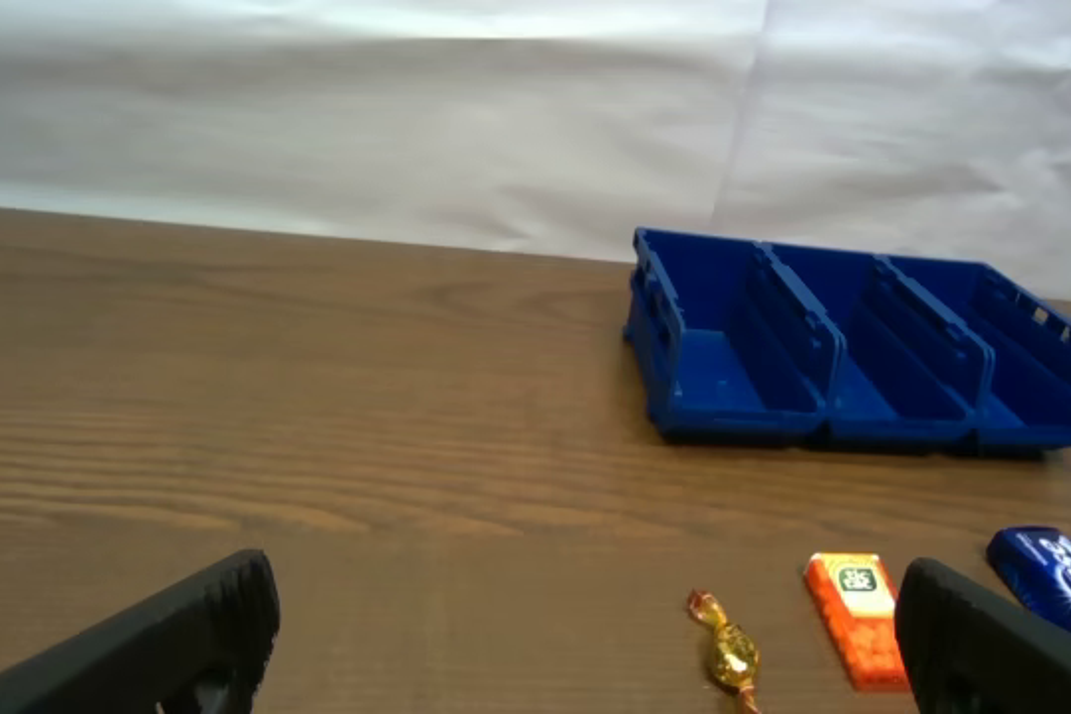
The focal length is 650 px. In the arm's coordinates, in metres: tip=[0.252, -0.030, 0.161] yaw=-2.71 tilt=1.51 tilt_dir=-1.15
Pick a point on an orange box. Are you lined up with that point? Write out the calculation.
Orange box: at (849, 584)
Where the gripper would land if lowered straight down: below the picture
Gap right in the picture ≈ 0.146 m
Gap up in the picture ≈ 0.152 m
Picture right, in the arm's axes = (cos(yaw), sin(yaw)) = (cos(-2.71), sin(-2.71)) = (-0.908, -0.418)
Picture up, in the arm's axes = (-sin(yaw), cos(yaw)) = (0.418, -0.908)
Move = gap right * picture right + gap up * picture up = 0.146 * (-0.908, -0.418) + 0.152 * (0.418, -0.908) = (-0.069, -0.199) m
Goal = tip + move = (0.252, -0.030) + (-0.069, -0.199) = (0.183, -0.229) m
Distance to move = sqrt((-0.069)^2 + (-0.199)^2) = 0.211 m
Lined up (within 0.02 m)? 0.211 >= 0.02, so no
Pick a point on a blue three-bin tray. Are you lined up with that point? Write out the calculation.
Blue three-bin tray: at (814, 346)
Where the gripper would land if lowered straight down: below the picture
Gap right in the picture ≈ 0.145 m
Gap up in the picture ≈ 0.287 m
Picture right, in the arm's axes = (cos(yaw), sin(yaw)) = (cos(-2.71), sin(-2.71)) = (-0.908, -0.418)
Picture up, in the arm's axes = (-sin(yaw), cos(yaw)) = (0.418, -0.908)
Move = gap right * picture right + gap up * picture up = 0.145 * (-0.908, -0.418) + 0.287 * (0.418, -0.908) = (-0.012, -0.321) m
Goal = tip + move = (0.252, -0.030) + (-0.012, -0.321) = (0.240, -0.351) m
Distance to move = sqrt((-0.012)^2 + (-0.321)^2) = 0.321 m
Lined up (within 0.02 m)? 0.321 >= 0.02, so no
